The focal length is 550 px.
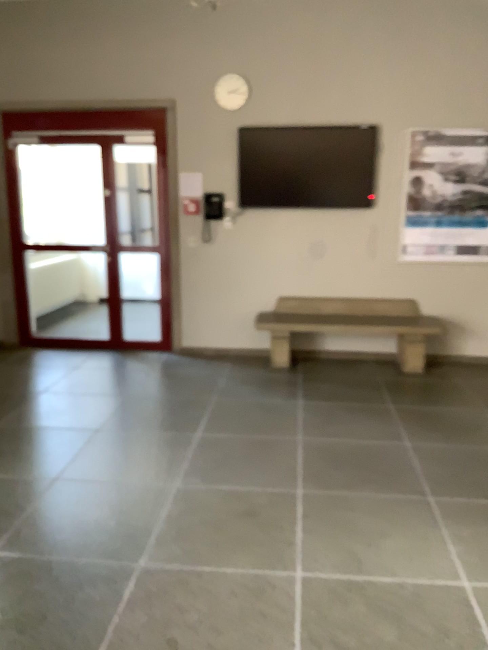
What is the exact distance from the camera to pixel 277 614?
2.07m

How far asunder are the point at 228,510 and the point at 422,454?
4.32 ft

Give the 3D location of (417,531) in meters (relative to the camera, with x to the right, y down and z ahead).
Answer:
(0.83, 1.01, 2.60)

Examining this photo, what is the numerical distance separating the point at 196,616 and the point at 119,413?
2.11 m

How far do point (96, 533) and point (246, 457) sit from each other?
105 cm

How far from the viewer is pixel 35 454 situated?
3346 millimetres

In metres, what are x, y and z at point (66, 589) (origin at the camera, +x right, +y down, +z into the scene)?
(-0.72, 1.10, 2.22)

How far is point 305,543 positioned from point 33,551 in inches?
48.2

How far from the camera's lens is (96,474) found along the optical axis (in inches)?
122

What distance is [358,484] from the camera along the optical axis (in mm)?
3006

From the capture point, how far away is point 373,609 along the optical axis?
2.10 metres

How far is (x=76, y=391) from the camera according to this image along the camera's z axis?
446 cm

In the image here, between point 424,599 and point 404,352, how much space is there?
2.96 metres

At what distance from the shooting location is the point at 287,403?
4.22 m

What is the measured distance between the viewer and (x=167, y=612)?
2.09 meters

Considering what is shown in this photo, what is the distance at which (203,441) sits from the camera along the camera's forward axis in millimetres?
3539

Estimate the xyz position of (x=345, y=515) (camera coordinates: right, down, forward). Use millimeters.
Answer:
(510, 983, 2719)
